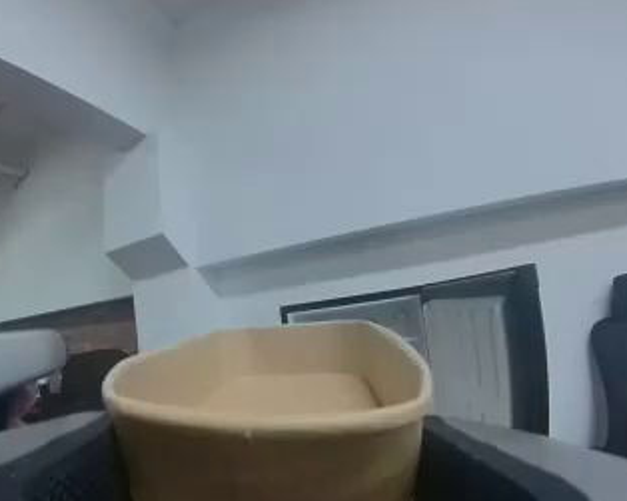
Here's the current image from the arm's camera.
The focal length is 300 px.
Please report the distance between the lens and the point at column 270, row 446.
5.6 centimetres
Estimate the extra distance from the camera to the point at column 54, row 324 compared with the point at column 92, row 484.
177.4 centimetres
Between the point at column 252, row 126 and the container located at column 270, row 434, which is nearer the lens?
the container located at column 270, row 434
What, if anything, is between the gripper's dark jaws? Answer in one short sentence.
A tan, open-topped container is between the jaws.
Need to know if the point at column 130, row 446 is further from the camera than the point at column 214, row 36. (Y/N)
N
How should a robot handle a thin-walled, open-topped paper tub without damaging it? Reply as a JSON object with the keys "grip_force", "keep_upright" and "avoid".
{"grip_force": "gentle", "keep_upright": true, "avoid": "squeezing hard enough to crush the walls"}
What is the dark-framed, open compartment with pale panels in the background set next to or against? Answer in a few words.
Against the white wall
